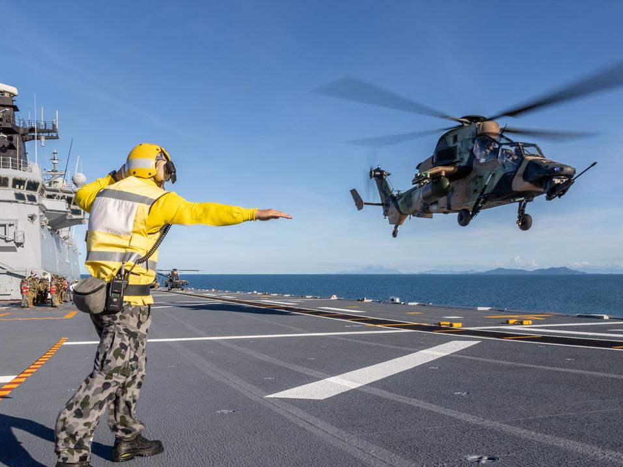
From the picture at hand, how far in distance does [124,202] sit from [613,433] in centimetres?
416

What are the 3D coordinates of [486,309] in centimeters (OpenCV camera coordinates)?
(771, 336, 2090)

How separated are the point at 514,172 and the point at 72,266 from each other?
46.2 m

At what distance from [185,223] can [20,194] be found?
36550 millimetres

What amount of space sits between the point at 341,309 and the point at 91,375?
18149 mm

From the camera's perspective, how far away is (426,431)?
3911mm

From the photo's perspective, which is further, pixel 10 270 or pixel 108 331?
pixel 10 270

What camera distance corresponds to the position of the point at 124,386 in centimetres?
351

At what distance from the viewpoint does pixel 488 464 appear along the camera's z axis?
3140 millimetres

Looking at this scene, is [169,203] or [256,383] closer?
[169,203]

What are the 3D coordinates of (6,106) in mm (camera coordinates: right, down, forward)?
(-24985, -10451, 38513)

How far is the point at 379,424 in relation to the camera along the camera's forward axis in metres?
4.13

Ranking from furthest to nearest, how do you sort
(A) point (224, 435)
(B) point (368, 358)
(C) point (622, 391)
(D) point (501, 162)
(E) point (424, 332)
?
(D) point (501, 162) → (E) point (424, 332) → (B) point (368, 358) → (C) point (622, 391) → (A) point (224, 435)

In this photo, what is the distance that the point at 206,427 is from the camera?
4.18 m

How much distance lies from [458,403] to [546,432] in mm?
1108

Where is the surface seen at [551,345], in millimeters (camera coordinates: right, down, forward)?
(4650, 2173, 9209)

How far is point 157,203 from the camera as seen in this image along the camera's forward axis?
3460 millimetres

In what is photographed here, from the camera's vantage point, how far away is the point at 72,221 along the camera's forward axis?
135 feet

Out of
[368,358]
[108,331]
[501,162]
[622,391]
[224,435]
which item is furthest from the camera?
[501,162]

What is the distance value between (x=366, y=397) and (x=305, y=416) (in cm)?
96

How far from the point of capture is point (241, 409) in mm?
4770

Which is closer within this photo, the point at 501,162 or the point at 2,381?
the point at 2,381

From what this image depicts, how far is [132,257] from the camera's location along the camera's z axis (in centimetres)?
341
